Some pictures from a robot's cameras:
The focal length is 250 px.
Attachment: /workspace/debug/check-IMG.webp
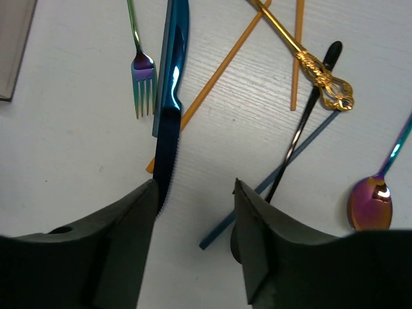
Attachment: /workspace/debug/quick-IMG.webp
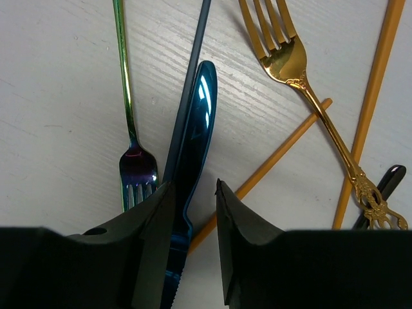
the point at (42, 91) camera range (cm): 14.8
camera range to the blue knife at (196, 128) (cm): 15.3
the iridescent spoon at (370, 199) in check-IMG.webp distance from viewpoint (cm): 20.7
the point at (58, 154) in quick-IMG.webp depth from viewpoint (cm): 15.6
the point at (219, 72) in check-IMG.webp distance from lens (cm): 22.6
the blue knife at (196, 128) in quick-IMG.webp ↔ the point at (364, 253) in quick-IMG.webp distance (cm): 12.7
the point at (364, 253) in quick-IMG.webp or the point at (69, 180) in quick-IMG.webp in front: point at (364, 253) in quick-IMG.webp
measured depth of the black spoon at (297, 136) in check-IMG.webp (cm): 22.3
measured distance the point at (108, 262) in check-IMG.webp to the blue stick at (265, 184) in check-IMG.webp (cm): 18.1
